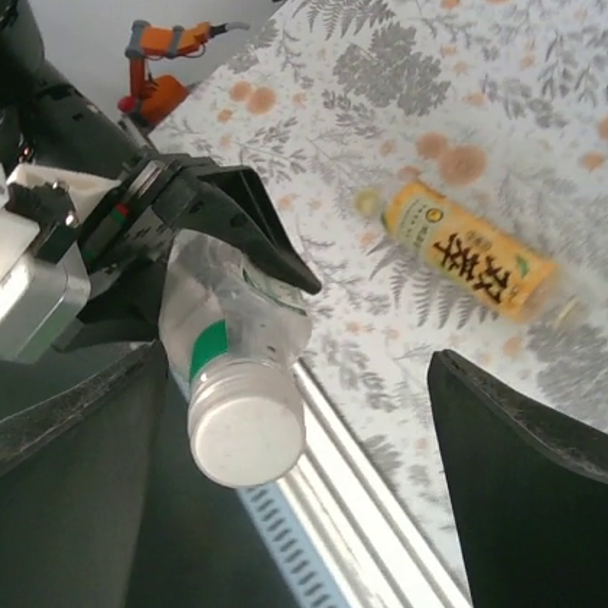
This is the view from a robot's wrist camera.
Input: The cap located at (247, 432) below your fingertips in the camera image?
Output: yes
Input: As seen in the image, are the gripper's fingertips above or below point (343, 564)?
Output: above
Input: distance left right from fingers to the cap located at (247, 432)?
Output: 17 millimetres left
